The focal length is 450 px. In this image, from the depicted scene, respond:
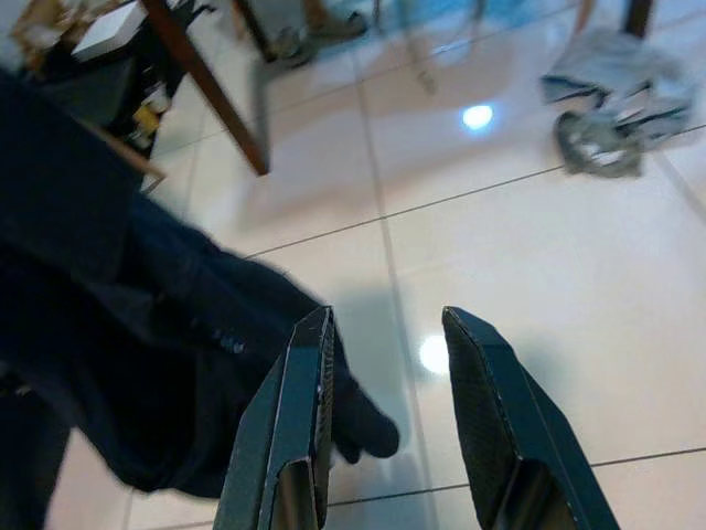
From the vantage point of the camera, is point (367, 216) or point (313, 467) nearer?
point (313, 467)

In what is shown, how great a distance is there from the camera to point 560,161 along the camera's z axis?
0.97 m

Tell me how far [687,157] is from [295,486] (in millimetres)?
1087

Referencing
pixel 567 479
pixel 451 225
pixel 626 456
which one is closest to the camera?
pixel 567 479

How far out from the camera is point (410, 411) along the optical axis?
79.9 centimetres

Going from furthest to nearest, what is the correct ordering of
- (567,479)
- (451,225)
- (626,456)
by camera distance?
(451,225) > (626,456) > (567,479)

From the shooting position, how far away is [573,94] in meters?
1.06

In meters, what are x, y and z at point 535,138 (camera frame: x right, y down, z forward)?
(0.418, -0.283, 1.032)

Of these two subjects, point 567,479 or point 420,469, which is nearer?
point 567,479

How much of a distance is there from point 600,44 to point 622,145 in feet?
0.97

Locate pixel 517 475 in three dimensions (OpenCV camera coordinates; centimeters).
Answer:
(2.5, 3.2, 7.0)

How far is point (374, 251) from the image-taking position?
1.00m

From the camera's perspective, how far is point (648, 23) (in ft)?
3.44

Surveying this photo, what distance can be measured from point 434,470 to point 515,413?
745 mm

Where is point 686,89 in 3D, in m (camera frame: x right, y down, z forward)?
(0.636, -0.329, 0.869)

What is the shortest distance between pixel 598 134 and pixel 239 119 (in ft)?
2.78

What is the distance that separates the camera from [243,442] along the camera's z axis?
0.07 meters

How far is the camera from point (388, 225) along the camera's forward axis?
1.02 m

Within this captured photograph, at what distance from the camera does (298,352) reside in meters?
0.09

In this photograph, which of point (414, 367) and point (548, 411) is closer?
point (548, 411)

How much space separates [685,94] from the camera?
86.6cm

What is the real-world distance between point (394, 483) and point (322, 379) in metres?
0.76

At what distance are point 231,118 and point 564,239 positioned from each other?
0.84 metres
